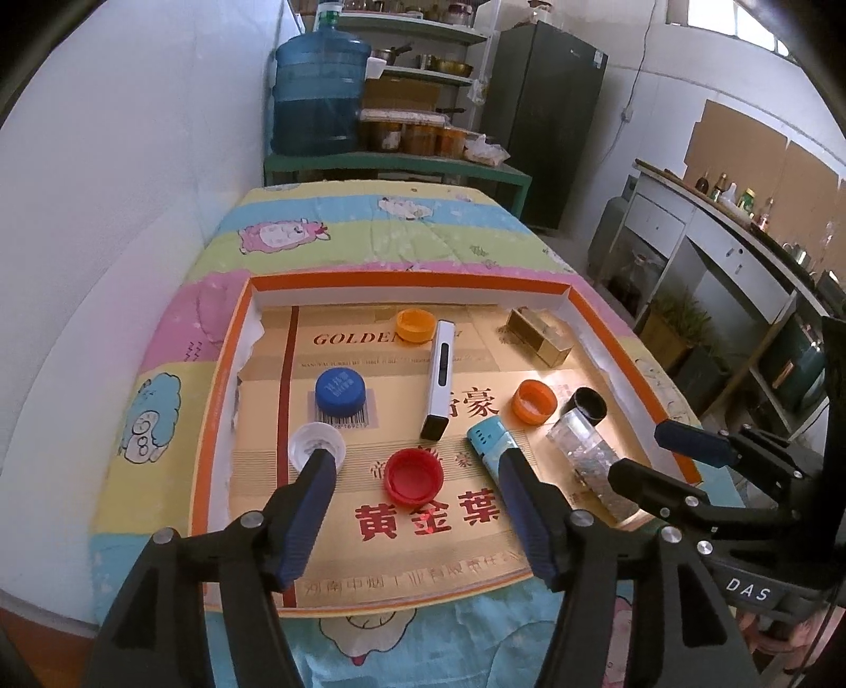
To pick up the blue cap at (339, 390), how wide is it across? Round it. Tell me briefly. Something like 1 in.
